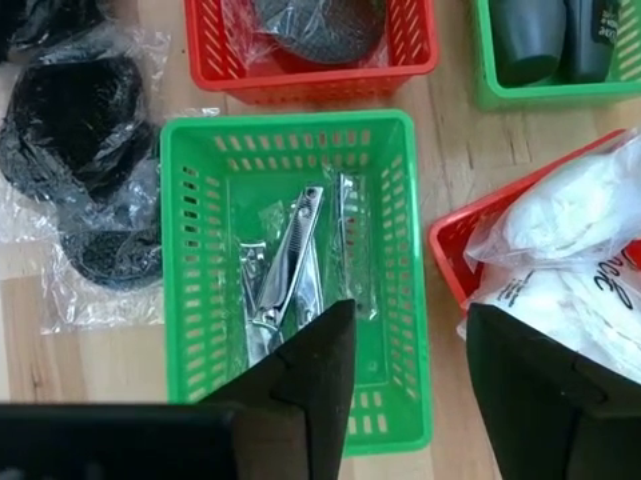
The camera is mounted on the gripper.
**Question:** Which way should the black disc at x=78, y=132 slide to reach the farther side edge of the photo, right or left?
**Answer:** right

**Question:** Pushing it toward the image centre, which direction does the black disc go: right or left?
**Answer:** right

